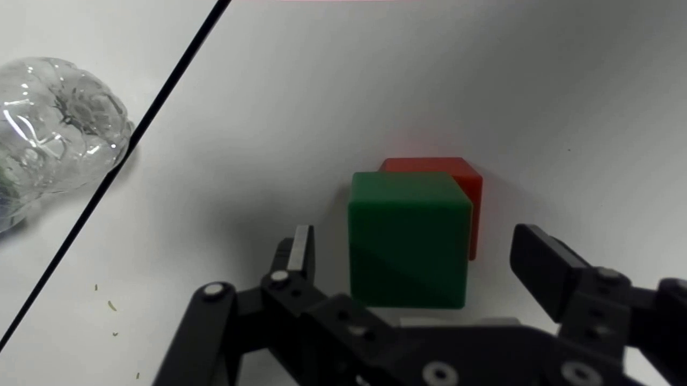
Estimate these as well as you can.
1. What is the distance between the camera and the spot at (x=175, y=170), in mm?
259 millimetres
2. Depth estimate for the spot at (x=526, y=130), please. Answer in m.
0.227 metres
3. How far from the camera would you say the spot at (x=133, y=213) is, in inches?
10.7 inches
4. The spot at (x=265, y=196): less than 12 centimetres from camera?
nope
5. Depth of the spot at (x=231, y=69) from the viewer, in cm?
23.3 centimetres
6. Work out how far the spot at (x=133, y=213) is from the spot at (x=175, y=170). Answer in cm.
5.0 centimetres
